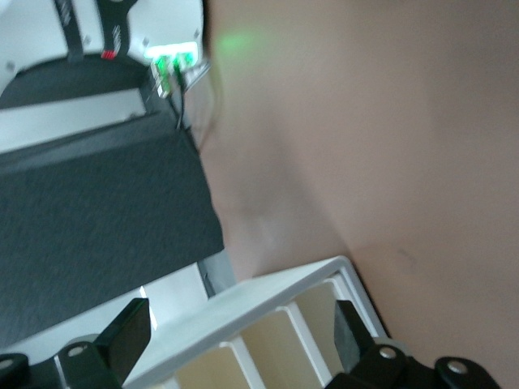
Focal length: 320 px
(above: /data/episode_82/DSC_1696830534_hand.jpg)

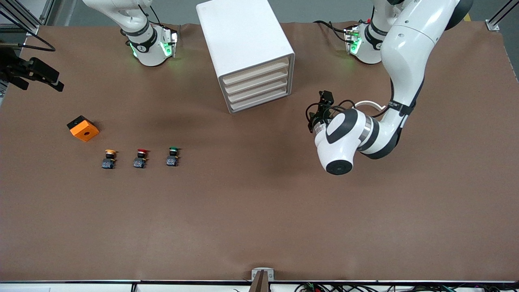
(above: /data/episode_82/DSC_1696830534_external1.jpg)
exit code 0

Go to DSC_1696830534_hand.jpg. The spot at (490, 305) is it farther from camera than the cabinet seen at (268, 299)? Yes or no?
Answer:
no
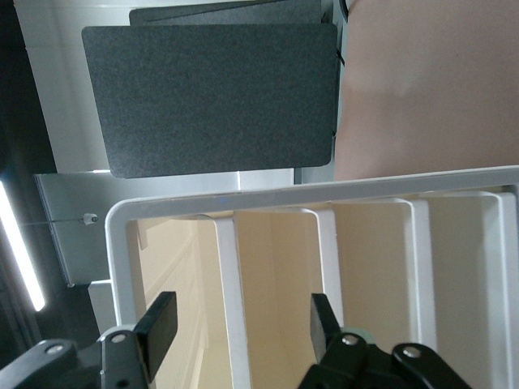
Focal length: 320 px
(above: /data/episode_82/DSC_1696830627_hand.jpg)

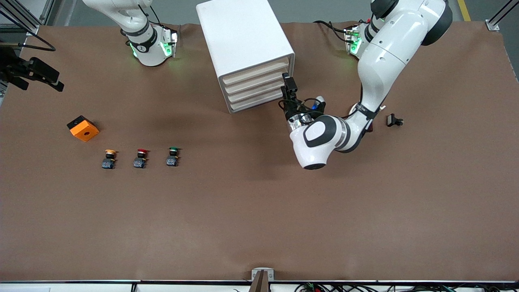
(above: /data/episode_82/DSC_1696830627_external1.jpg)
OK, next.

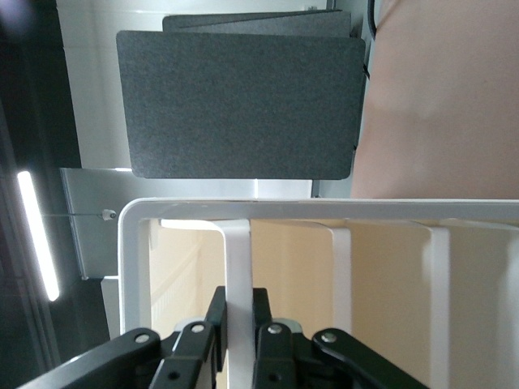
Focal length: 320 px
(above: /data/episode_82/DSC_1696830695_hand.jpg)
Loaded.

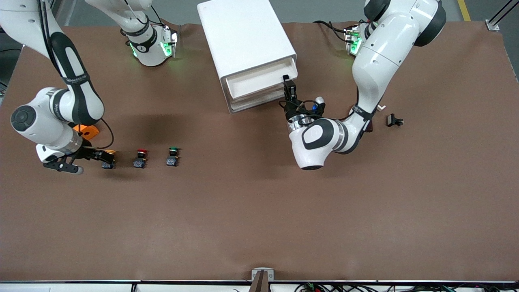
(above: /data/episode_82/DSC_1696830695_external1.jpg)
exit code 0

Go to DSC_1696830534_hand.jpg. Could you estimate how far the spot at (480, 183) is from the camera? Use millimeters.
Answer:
It's about 216 mm away.
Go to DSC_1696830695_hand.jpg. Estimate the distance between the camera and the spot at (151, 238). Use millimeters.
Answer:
Roughly 195 mm.
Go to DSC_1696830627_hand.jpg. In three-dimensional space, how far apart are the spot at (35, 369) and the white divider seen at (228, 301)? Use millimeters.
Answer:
My estimate is 120 mm.
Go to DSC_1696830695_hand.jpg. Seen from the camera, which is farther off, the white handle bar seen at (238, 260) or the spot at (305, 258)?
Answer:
My answer is the spot at (305, 258).
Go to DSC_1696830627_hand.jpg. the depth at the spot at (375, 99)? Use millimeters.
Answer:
Its depth is about 464 mm.
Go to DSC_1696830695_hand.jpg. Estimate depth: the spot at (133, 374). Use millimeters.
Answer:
Roughly 105 mm.
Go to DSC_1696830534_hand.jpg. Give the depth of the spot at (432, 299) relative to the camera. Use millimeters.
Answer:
The camera is 282 mm from the spot at (432, 299).
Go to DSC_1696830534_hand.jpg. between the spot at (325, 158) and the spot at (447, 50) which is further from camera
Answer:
The spot at (325, 158) sits farther back.
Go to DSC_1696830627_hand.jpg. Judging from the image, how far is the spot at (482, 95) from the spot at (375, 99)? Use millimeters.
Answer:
approx 204 mm
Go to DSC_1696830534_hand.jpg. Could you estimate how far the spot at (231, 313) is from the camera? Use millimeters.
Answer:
It's 332 mm away.
